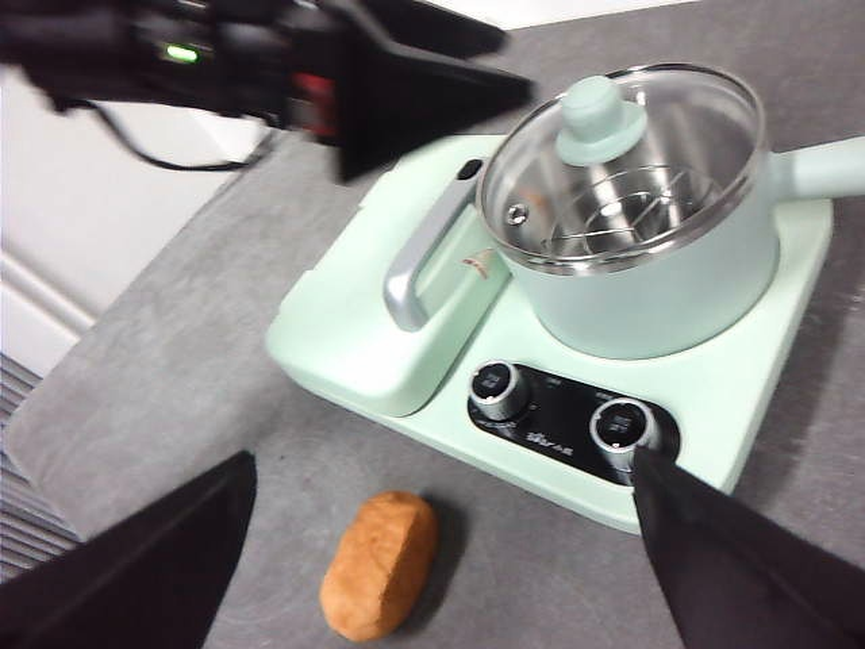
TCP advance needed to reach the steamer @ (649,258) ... 185 mm
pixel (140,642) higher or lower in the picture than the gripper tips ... Lower
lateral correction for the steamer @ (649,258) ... Right
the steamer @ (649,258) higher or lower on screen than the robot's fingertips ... Higher
